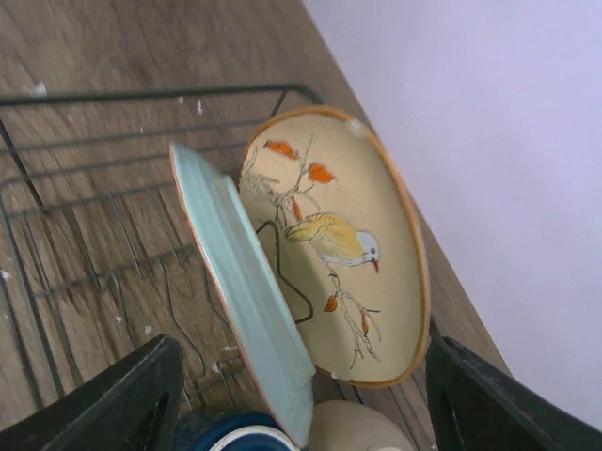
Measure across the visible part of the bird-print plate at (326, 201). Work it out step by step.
Real size ≈ 18.0 cm
Edge pixels: (288, 113), (404, 377)
Apparent size = sqrt((404 - 288)^2 + (377 - 113)^2) = 288 px
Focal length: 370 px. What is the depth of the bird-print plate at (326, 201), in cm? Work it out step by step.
Distance from the camera = focal length * real size / apparent size = 370 * 18.0 / 288 = 23.1 cm
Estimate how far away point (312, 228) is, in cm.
27.5
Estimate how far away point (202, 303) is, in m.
0.313
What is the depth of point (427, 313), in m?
0.189
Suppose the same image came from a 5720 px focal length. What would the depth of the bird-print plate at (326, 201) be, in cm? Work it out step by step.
Distance from the camera = focal length * real size / apparent size = 5720 * 18.0 / 288 = 357.5 cm
